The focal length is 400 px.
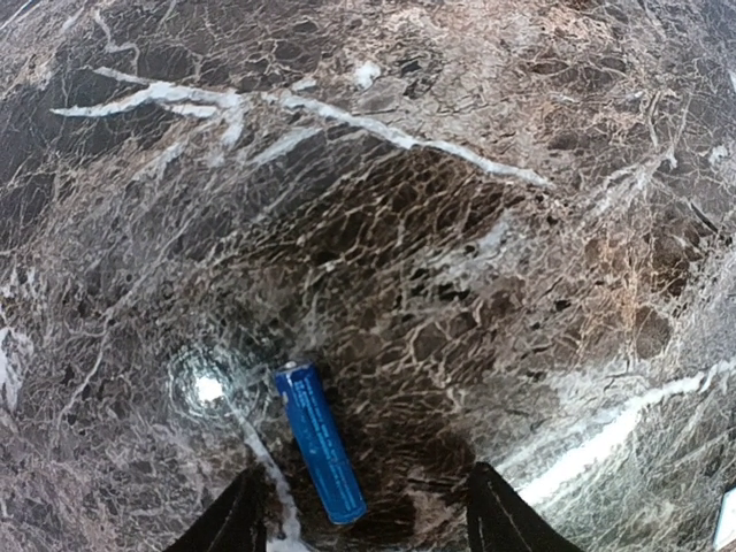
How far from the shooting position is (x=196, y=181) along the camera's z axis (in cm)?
10.2

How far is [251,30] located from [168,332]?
96mm

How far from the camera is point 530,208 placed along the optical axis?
0.10 m

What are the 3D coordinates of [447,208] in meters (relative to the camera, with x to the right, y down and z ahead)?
(0.024, -0.018, 0.101)

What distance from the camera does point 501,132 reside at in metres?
0.10

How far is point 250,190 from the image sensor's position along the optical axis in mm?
102

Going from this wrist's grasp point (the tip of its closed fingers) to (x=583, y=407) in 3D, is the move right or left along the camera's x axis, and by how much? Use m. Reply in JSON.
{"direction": "right", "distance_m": 0.062}

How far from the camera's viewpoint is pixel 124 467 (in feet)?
0.32

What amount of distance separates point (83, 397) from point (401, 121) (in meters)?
0.13

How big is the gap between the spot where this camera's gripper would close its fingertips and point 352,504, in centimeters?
0.7

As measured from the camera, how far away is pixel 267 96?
104 mm

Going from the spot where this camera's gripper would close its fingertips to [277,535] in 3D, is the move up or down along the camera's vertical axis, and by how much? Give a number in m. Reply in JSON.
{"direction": "down", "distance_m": 0.019}

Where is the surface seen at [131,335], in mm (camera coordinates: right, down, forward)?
(-65, 16, 99)

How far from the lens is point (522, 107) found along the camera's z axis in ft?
0.34

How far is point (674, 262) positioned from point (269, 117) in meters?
0.13

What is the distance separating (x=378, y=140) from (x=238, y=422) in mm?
85

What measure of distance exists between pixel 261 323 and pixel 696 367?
140 mm

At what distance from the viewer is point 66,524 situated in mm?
94

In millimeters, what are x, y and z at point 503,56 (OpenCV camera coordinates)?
(45, -69, 105)

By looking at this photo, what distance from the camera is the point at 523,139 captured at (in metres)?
0.10

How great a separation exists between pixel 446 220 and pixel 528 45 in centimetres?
6.9

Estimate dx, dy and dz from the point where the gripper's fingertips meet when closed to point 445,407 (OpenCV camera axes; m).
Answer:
(0.020, -0.020, 0.005)
